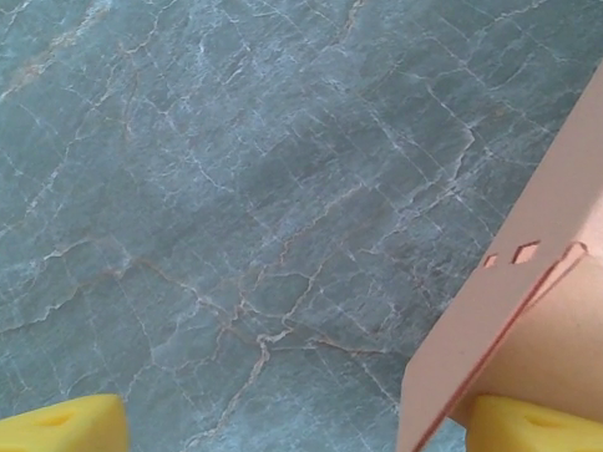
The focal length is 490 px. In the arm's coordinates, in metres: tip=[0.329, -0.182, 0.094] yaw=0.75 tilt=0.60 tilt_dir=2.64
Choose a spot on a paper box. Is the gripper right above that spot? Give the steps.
Paper box: pixel (571, 320)
Where the gripper would land: (347, 360)
Offset right in the image ≈ 0.052 m
Offset up in the image ≈ 0.018 m
Image right, in the arm's axes = (cos(yaw), sin(yaw)) = (cos(0.75), sin(0.75)) = (0.732, 0.682)
Image up, in the arm's axes = (-sin(yaw), cos(yaw)) = (-0.682, 0.732)
Move = offset right × image right + offset up × image up = 0.052 × (0.732, 0.682) + 0.018 × (-0.682, 0.732) = (0.026, 0.049) m
Target = tip + move = (0.329, -0.182) + (0.026, 0.049) = (0.355, -0.133) m
Distance to move = √(0.026² + 0.049²) = 0.055 m
Lined up (within 0.02 m)? 0.055 ≥ 0.02, so no
